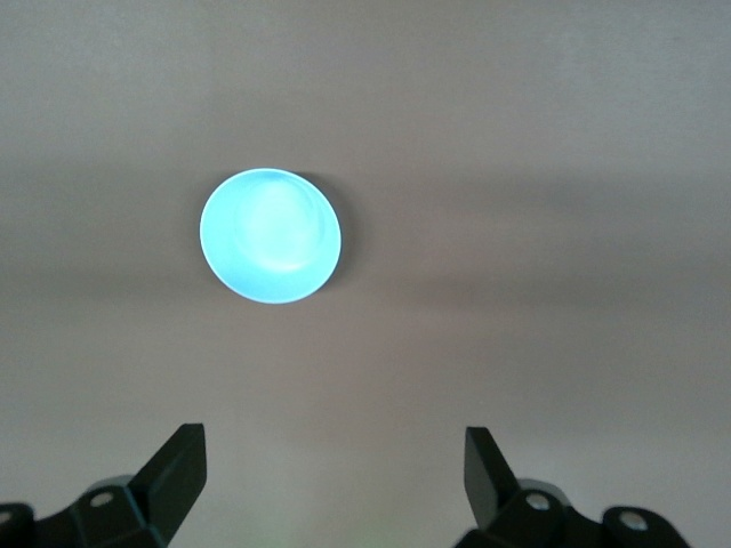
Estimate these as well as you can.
From the wrist camera, does the blue bowl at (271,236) show up left or right of the gripper? Reply in plain English. For the blue bowl, it's left.
distance camera the blue bowl
[cm] Reply in plain English. Around 41.9 cm.
